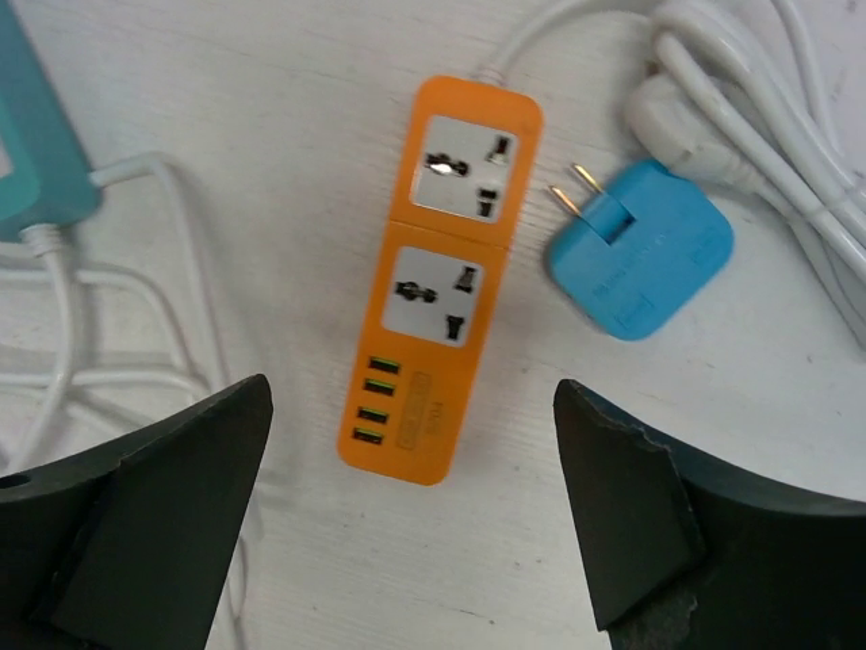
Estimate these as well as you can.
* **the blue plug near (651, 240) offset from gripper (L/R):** Right: 9 cm.
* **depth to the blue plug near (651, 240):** 21 cm.
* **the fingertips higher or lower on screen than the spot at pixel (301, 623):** Higher.
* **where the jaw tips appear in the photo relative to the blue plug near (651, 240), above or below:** Below.
